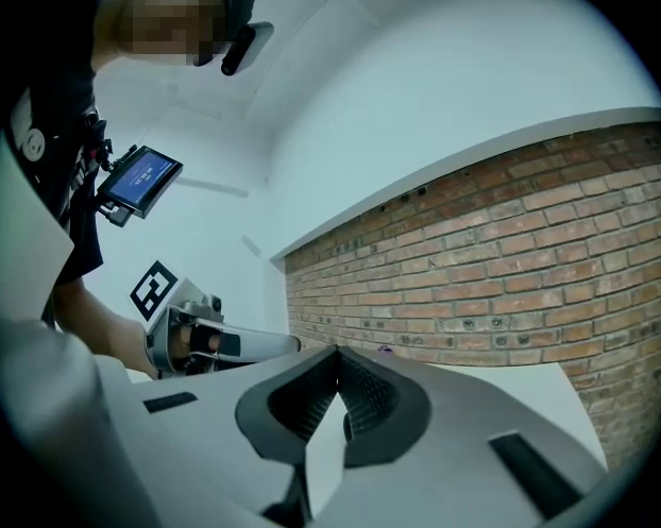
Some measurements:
The extra depth of point <304, 227> over point <371, 244> is 20.2 cm.
The extra depth of point <216, 223> over point <465, 256> is 85.0 cm.
The extra depth of point <273, 284> over point <294, 190> is 30.6 cm.
Between point <329, 172> and point <294, 190>, the distance is 39.7 cm.
In this image, the depth of point <329, 172> is roughly 79.6 cm.
Point <465, 256> lies at a distance from point <273, 284> of about 138.5 cm.
